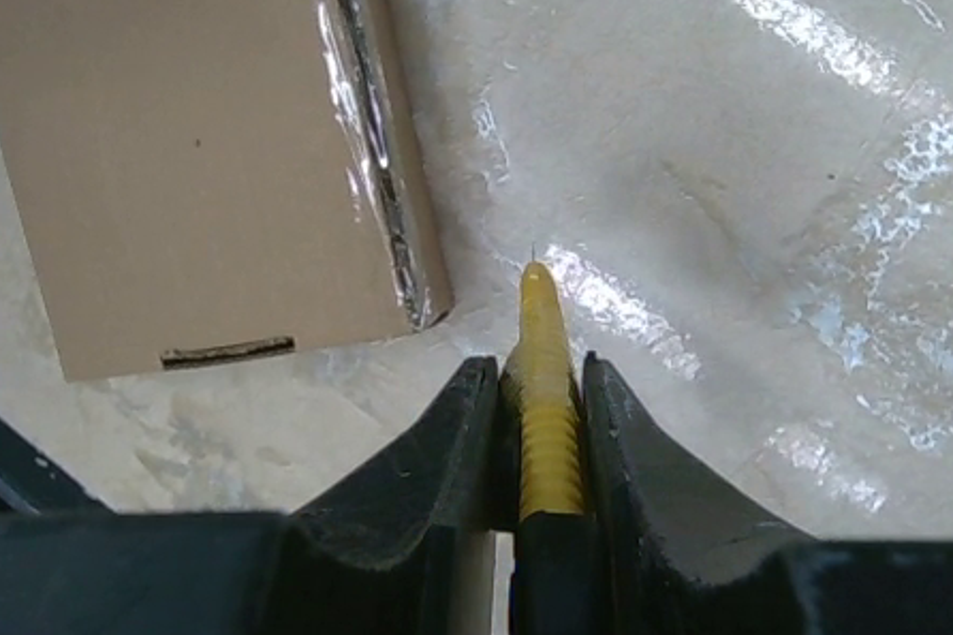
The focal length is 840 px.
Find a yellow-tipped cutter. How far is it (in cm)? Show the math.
Location: (548, 390)
Endpoints: (509, 393), (573, 386)
Span in the image = sqrt((573 - 509)^2 + (393 - 386)^2) = 64 px
True span ≈ 1.0 cm
Distance from the camera = focal length * true span / span in the image = 840 * 1.0 / 64 = 13.1 cm
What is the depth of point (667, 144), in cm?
24.9
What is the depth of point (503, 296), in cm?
27.1
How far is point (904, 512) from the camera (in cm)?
25.3
